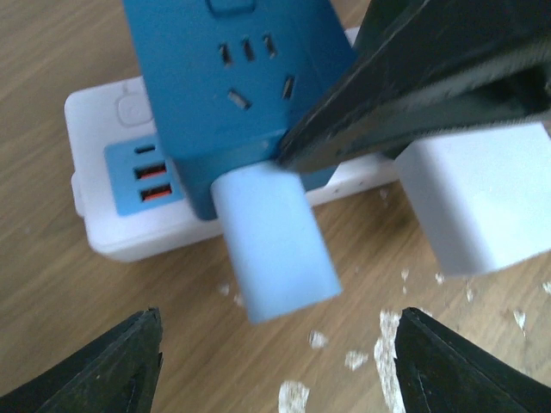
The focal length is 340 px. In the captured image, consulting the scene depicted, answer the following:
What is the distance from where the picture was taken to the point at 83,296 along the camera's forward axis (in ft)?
0.508

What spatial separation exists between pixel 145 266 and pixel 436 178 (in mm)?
131

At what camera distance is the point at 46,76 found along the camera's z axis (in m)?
0.187

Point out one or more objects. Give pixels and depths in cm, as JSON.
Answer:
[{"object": "white block-shaped plug", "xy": [482, 202], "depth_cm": 11.0}, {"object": "pale blue cylindrical plug", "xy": [275, 249], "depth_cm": 9.0}]

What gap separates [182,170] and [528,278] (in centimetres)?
18.0

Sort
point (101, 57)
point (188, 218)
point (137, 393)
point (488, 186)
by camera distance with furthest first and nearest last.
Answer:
point (101, 57), point (188, 218), point (488, 186), point (137, 393)

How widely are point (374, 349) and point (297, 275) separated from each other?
92 mm

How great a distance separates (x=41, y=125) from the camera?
179 millimetres

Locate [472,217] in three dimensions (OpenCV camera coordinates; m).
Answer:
(0.064, 0.002, 0.109)

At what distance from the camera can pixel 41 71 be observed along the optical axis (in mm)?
188

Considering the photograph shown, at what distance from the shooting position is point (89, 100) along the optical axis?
147 mm

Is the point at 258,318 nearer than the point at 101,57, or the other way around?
the point at 258,318

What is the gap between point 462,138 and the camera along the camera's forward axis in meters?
0.116

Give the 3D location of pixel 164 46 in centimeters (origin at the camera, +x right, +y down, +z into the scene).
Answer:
(-3.0, -4.4, 9.0)

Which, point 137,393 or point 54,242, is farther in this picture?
point 54,242

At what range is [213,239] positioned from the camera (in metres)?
0.166

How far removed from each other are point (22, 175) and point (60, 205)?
1.05 inches

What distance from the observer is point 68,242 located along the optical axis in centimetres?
16.2
